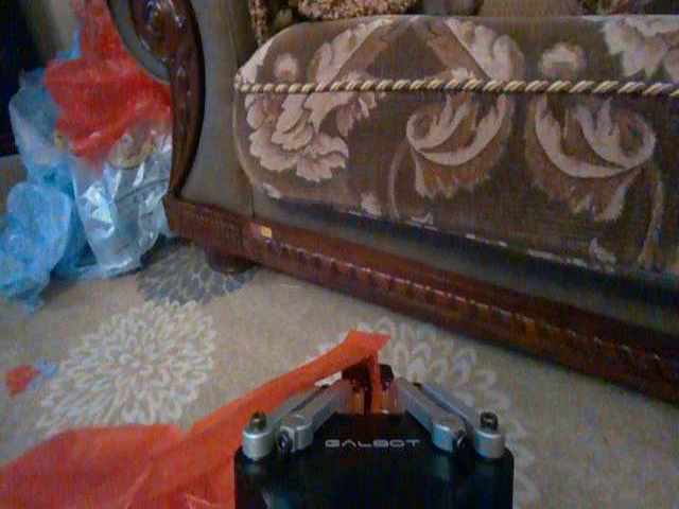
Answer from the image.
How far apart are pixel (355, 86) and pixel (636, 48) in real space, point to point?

33.7 centimetres

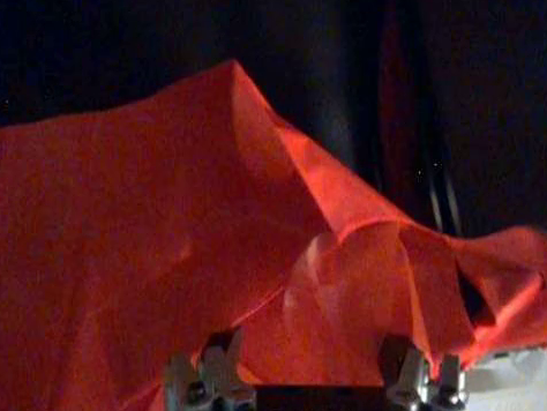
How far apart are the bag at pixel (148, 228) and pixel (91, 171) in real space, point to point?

7.4 centimetres

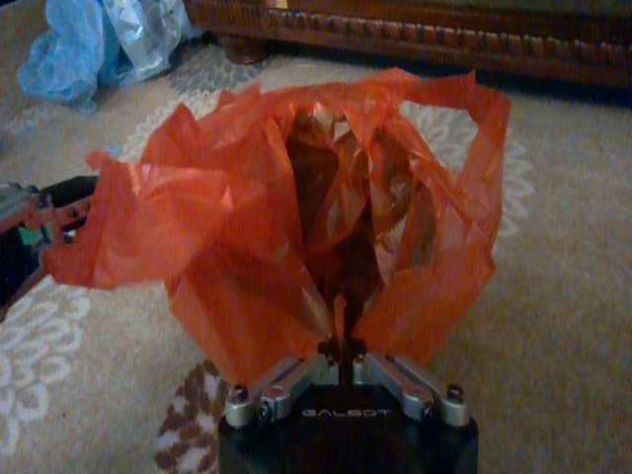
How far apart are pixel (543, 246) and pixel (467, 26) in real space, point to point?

34.9 centimetres

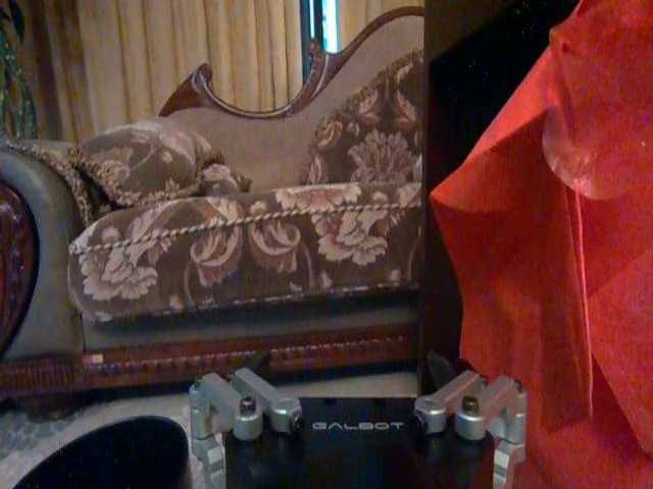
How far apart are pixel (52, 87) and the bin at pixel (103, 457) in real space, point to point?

246.3 centimetres

